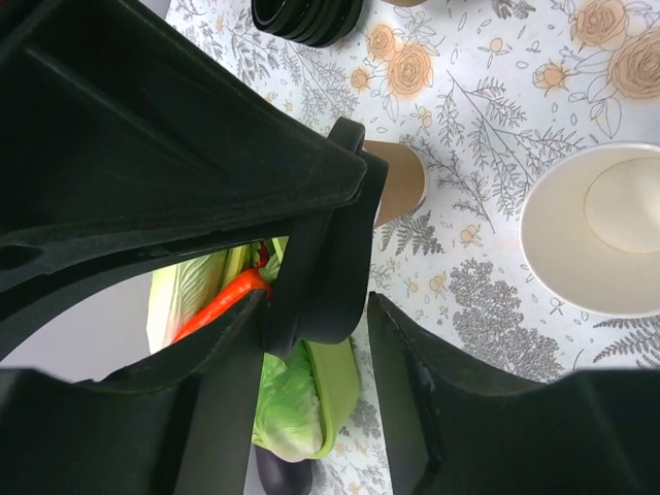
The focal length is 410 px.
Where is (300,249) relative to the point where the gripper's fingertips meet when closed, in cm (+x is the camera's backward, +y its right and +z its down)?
(3.9, -0.4, -1.9)

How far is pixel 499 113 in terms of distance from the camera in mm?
308

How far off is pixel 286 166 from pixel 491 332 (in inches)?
12.28

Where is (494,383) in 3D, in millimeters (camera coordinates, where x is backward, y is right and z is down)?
(-67, 29, 22)

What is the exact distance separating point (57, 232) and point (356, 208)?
7.1 centimetres

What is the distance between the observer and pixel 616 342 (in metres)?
0.287

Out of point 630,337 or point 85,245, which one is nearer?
point 85,245

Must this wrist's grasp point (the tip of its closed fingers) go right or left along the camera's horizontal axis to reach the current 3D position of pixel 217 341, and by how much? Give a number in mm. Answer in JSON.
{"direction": "left", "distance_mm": 23}

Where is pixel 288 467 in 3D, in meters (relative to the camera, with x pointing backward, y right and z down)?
(-0.569, -0.048, 0.306)

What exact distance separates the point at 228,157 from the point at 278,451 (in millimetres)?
392

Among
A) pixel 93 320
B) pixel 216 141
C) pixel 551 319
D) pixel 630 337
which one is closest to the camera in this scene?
pixel 216 141

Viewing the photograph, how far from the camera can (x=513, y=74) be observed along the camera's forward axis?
0.968ft

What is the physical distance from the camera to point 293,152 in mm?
103

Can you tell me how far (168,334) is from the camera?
48.0 cm

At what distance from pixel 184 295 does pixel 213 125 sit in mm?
388

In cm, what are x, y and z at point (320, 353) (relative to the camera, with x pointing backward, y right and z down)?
(-42.1, -0.2, 10.6)

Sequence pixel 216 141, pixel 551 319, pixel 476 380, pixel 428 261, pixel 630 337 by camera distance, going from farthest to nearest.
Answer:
pixel 428 261 → pixel 551 319 → pixel 630 337 → pixel 216 141 → pixel 476 380

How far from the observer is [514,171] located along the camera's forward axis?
310mm

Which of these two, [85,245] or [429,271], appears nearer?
[85,245]

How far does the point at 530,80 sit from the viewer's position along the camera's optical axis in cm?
28.8

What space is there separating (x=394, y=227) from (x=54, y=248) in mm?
345

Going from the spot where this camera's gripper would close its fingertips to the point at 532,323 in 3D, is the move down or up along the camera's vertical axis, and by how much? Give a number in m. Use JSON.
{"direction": "down", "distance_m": 0.041}

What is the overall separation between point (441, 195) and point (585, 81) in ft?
0.431

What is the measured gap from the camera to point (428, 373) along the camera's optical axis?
75mm

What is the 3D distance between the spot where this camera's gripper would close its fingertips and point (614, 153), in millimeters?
164

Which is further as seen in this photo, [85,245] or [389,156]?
[389,156]

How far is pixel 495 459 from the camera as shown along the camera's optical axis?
5.0cm
